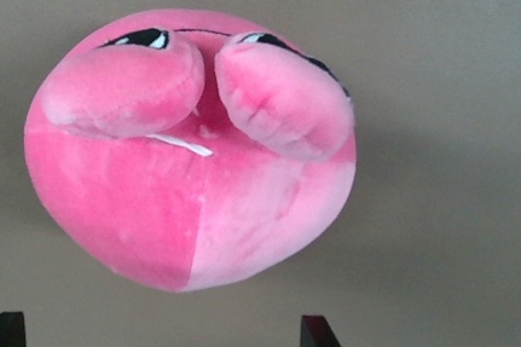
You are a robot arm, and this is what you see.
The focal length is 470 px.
Exercise: find the lateral displacement from the fingertips to the toy at (184, 192). Report lengths in cm.

Right: 0.5 cm.

After a 2 cm push forward along its pointing axis, is the end effector still shy of the toy at (184, 192)?
Options: Yes | No

Yes

